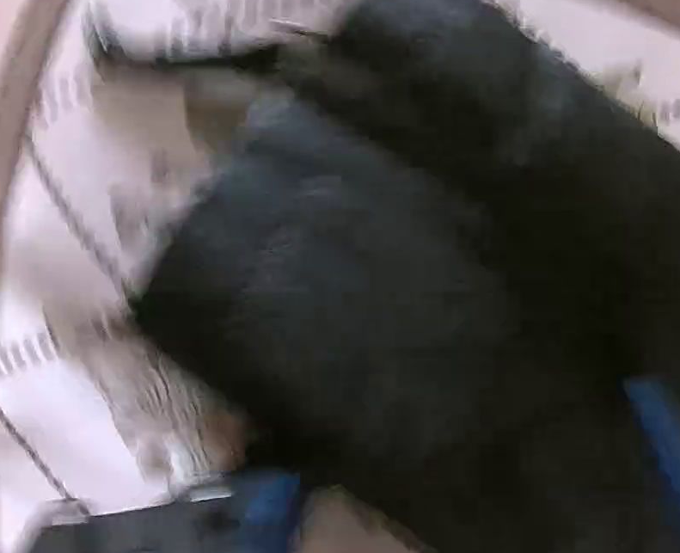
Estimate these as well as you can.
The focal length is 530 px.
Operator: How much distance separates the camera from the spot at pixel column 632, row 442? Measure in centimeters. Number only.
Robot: 9.6
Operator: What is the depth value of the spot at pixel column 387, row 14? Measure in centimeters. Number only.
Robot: 10.4
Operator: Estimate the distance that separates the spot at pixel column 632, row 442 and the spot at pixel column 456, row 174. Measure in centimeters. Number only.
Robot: 6.9
